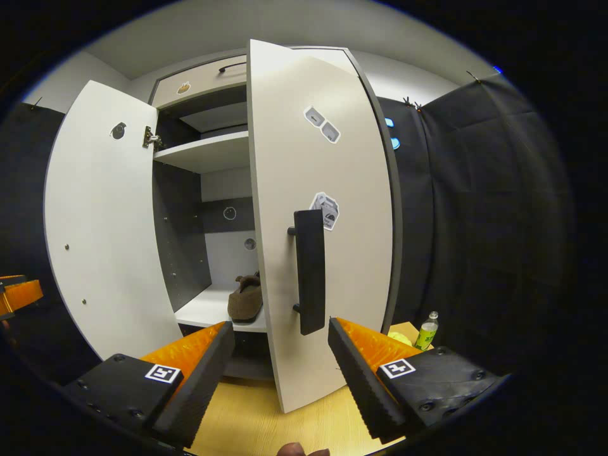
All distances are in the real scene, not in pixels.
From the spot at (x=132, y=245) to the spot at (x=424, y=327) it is 88.2 cm.
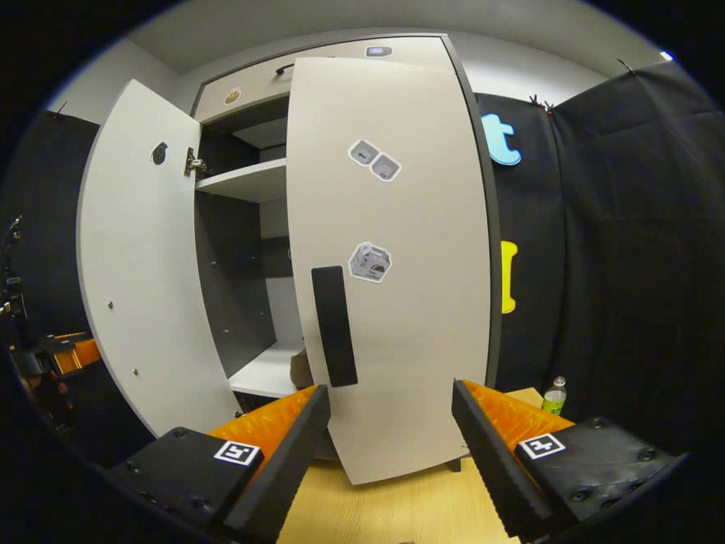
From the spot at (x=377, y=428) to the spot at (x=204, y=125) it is 68.0 cm.
